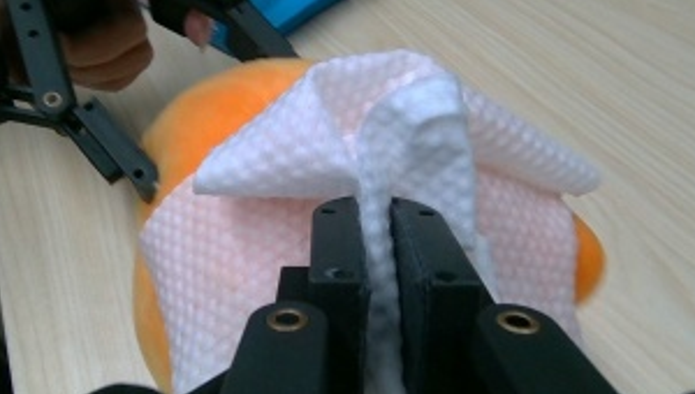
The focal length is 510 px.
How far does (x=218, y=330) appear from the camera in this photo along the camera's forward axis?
0.110 metres

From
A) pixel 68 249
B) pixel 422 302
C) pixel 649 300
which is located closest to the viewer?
pixel 422 302

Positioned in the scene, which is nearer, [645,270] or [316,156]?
[316,156]

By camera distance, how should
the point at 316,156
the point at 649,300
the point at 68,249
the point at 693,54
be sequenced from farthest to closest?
the point at 693,54 → the point at 68,249 → the point at 649,300 → the point at 316,156

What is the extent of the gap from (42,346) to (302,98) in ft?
0.565

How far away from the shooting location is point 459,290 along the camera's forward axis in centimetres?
7.2

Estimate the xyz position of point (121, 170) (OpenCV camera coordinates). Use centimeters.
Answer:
(-7.2, -0.8, 15.7)

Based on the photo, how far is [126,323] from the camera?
0.680 ft

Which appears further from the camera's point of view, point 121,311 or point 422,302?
point 121,311

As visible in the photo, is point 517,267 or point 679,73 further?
point 679,73

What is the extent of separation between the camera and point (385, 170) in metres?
0.107

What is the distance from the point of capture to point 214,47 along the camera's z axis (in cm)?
33.3

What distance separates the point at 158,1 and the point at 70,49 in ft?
0.147

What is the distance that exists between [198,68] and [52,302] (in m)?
0.172

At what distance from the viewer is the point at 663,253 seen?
0.222 meters

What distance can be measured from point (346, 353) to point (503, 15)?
0.326 metres

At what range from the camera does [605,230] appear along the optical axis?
23.1 cm

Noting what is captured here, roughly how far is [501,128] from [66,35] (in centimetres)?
18.8

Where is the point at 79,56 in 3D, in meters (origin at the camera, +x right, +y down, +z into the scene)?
(-0.118, -0.062, 0.215)

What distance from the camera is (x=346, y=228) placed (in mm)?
88

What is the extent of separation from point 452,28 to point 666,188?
6.45 inches

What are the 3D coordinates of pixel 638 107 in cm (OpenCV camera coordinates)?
(15.8, -4.8, 28.1)

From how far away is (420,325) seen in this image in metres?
0.075
